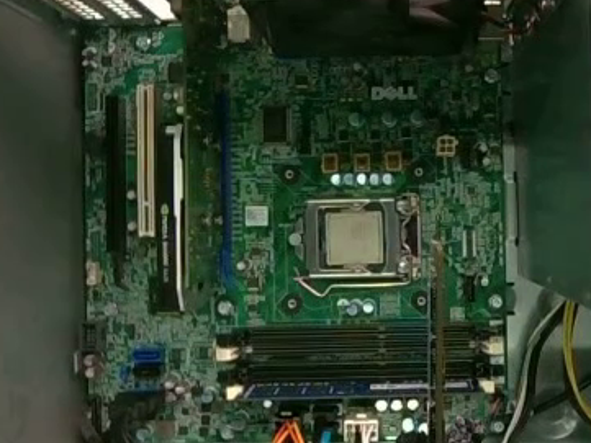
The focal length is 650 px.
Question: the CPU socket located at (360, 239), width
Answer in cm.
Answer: 4.6 cm

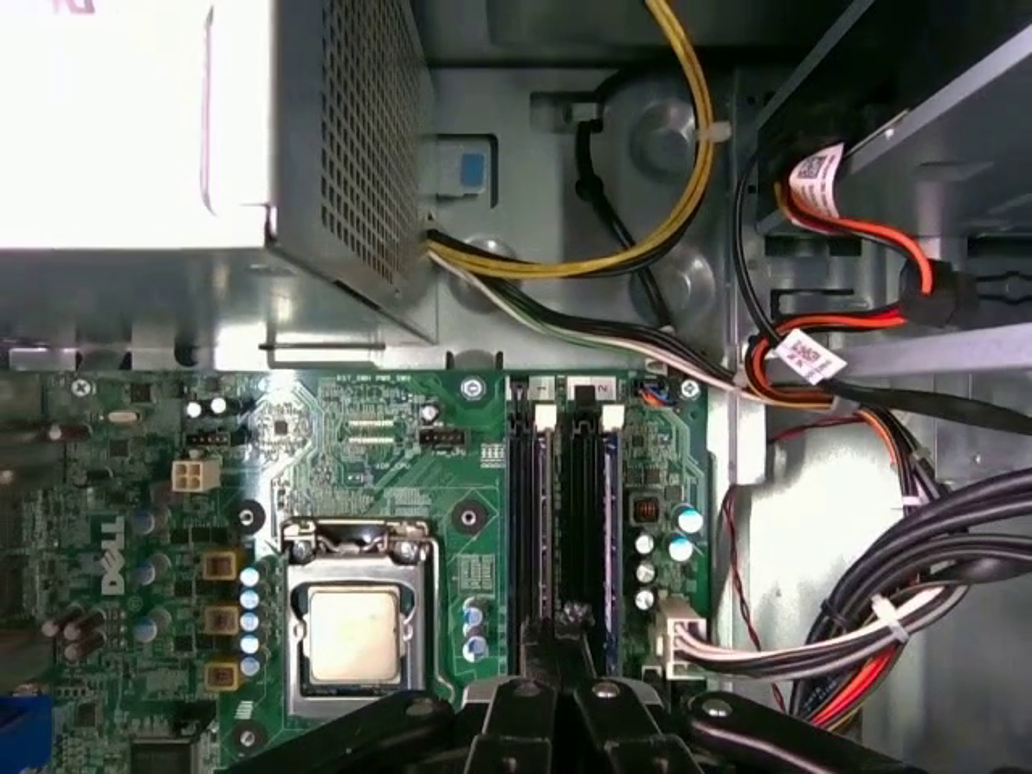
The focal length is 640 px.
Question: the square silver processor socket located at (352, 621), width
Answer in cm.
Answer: 3.1 cm

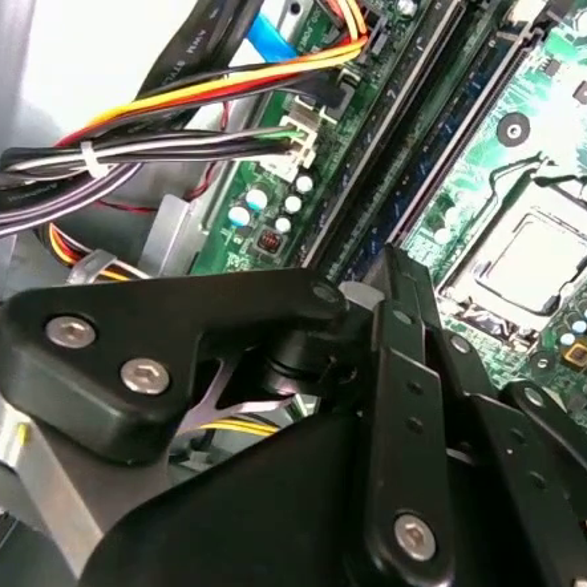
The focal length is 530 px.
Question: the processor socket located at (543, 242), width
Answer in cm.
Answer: 6.4 cm

